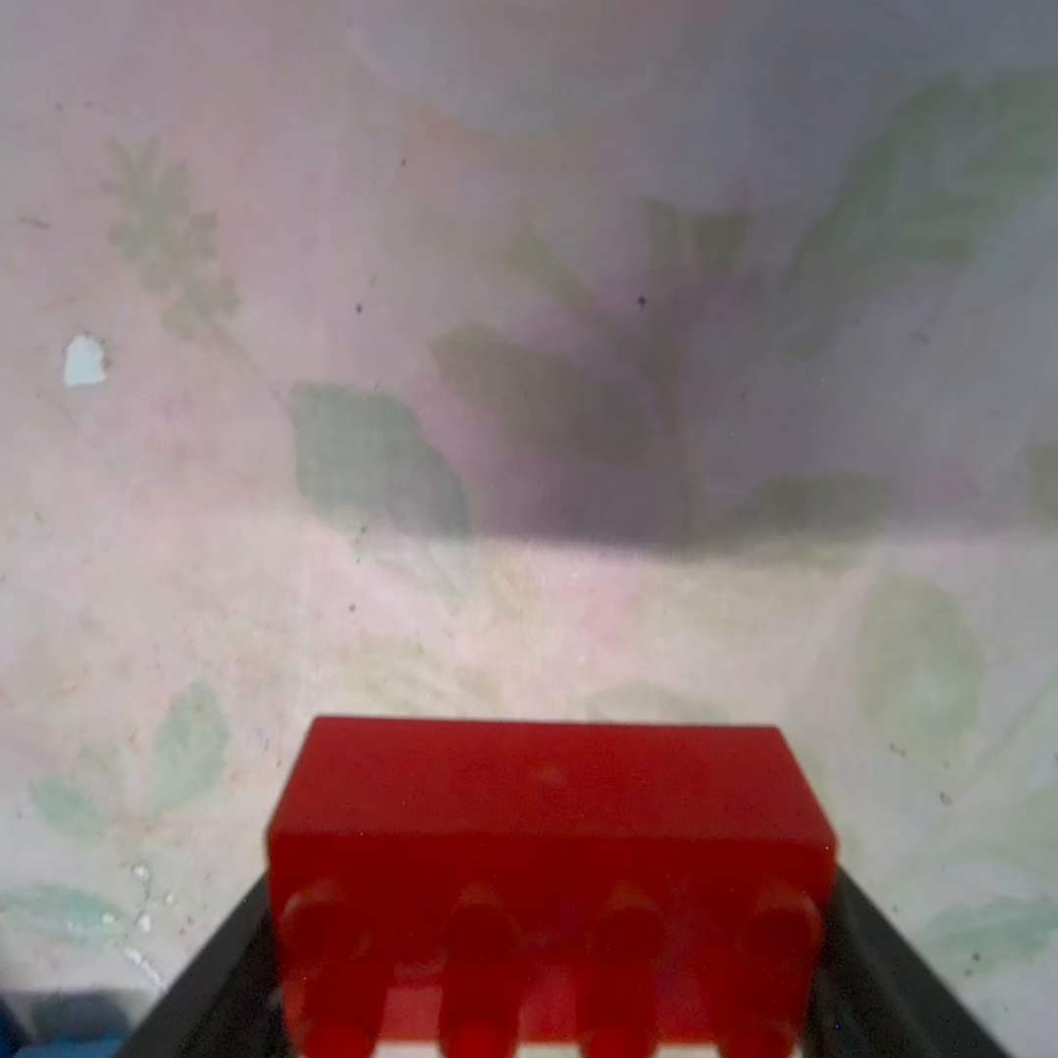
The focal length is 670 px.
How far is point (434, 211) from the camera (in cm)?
12.7
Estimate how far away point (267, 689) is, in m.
0.157
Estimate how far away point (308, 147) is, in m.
0.125
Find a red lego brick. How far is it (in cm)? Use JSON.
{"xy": [547, 828], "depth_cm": 6.9}
